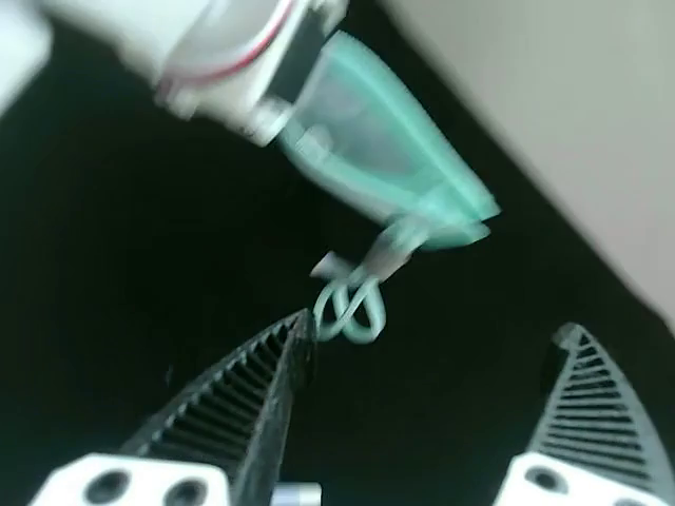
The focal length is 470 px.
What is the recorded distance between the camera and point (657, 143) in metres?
0.375

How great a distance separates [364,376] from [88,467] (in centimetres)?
29.2

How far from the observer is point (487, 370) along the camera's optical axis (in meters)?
0.385

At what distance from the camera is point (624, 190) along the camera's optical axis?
42.9cm

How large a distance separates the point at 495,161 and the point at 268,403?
41.7 cm

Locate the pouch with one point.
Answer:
(369,138)

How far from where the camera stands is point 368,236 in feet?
1.303

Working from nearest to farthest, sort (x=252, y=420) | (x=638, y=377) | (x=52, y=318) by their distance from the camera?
(x=252, y=420), (x=52, y=318), (x=638, y=377)

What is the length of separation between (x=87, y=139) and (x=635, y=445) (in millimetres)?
392

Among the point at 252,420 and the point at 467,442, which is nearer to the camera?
the point at 252,420

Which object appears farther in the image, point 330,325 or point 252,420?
point 330,325

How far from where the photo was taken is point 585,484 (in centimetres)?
7.1

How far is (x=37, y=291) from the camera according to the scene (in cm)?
32.0

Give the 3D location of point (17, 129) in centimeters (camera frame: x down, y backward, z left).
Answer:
(-9.1, -35.0, 24.4)

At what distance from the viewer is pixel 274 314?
0.355 m

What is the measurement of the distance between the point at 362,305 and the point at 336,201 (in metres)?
0.091

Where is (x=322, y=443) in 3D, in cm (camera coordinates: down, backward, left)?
(13.3, -33.3, 1.9)

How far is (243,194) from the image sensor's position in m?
0.383
